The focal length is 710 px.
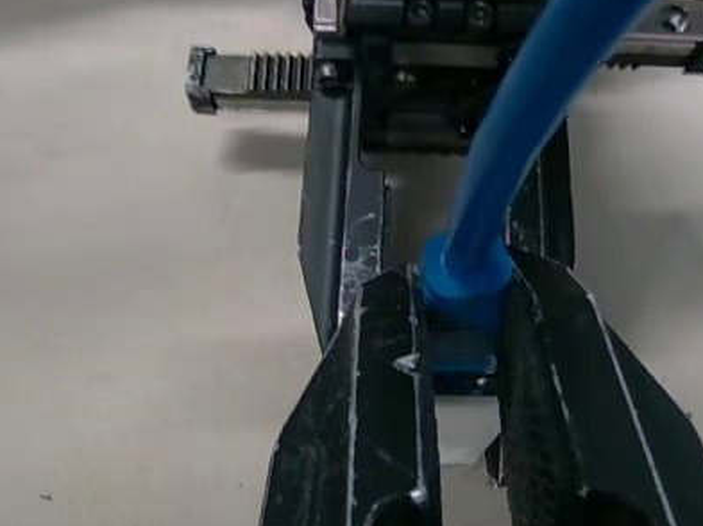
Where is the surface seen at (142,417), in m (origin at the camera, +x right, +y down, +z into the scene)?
(-0.040, 0.030, 0.142)

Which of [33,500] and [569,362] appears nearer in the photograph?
[569,362]

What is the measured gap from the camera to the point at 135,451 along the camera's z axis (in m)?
0.139

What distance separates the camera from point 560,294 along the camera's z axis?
0.253 ft

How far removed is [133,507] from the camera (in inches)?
5.28

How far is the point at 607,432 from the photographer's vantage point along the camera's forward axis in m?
0.063

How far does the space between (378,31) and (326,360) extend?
0.198 feet

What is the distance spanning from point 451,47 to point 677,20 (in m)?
0.053

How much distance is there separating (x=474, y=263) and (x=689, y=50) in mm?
90

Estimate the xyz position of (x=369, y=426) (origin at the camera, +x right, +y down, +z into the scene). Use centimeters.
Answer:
(0.2, 1.5, 6.6)

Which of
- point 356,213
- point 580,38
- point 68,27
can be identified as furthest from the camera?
point 68,27

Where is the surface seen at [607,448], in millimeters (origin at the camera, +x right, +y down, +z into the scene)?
(22, 16, 62)

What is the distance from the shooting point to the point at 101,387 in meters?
0.144

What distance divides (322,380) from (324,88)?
6.2cm

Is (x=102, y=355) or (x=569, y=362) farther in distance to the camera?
(x=102, y=355)

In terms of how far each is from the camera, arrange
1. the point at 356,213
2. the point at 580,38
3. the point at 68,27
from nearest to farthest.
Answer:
the point at 580,38
the point at 356,213
the point at 68,27

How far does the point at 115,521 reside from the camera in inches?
5.23

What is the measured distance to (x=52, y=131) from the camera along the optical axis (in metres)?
0.177

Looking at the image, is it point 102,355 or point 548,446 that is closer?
point 548,446

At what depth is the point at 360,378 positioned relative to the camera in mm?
70

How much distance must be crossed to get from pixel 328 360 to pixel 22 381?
9.5cm

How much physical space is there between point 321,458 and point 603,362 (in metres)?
0.029

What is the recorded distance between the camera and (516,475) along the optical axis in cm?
7.4
